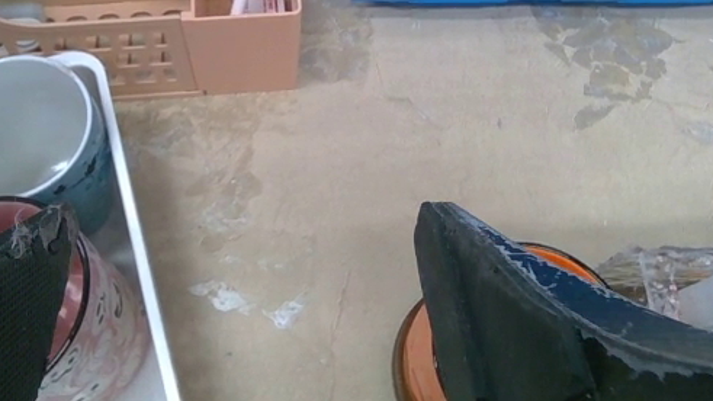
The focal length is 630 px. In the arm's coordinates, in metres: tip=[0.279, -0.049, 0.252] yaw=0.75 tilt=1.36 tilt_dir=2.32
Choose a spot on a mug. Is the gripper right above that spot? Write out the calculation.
Mug: at (10, 141)
Spot straight below the gripper: (272, 365)
Gap right in the image ≈ -0.144 m
Gap up in the image ≈ 0.104 m
Image right, in the arm's axes = (cos(yaw), sin(yaw)) = (cos(0.75), sin(0.75)) = (0.732, 0.682)
Image up, in the arm's axes = (-sin(yaw), cos(yaw)) = (-0.682, 0.732)
Move = gap right * image right + gap up * image up = -0.144 * (0.732, 0.682) + 0.104 * (-0.682, 0.732) = (-0.176, -0.022) m
Target = tip + move = (0.279, -0.049) + (-0.176, -0.022) = (0.103, -0.071) m
Length of the move = sqrt((-0.176)^2 + (-0.022)^2) = 0.177 m
Lined up (within 0.02 m)? 0.177 >= 0.02, so no
